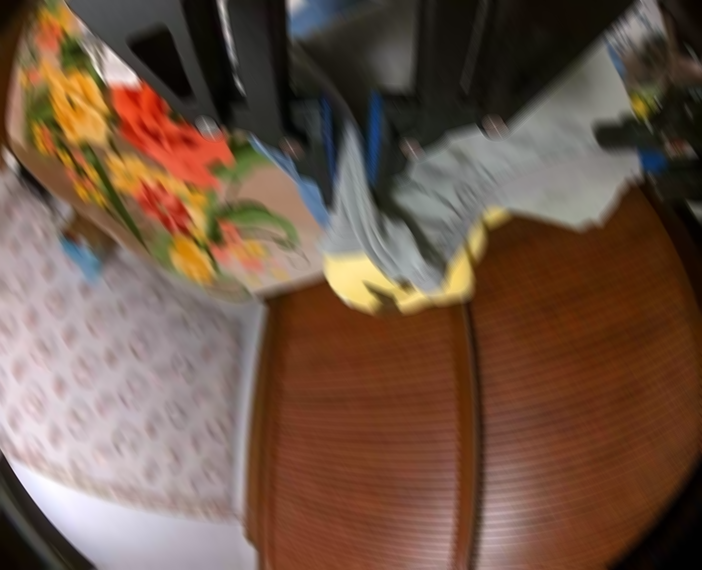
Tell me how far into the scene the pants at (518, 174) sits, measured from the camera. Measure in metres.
Roughly 0.147 meters from the viewpoint.

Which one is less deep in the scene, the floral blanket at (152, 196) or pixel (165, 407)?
Should be the floral blanket at (152, 196).

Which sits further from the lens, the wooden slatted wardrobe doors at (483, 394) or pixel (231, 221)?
Pixel (231, 221), by depth.

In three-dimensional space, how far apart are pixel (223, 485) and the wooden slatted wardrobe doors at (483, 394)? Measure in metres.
About 1.783 meters apart.

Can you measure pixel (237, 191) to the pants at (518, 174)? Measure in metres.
The distance is about 0.617 meters.

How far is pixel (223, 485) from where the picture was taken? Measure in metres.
Estimated at 1.340 meters.

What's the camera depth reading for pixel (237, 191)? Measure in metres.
Looks like 0.601 meters.

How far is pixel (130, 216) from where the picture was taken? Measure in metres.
I'd say 0.682 meters.

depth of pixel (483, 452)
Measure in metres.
I'd say 0.486 meters.

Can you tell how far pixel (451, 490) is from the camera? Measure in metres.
Roughly 0.469 meters.

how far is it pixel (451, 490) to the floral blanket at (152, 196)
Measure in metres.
Roughly 1.083 meters in a straight line.

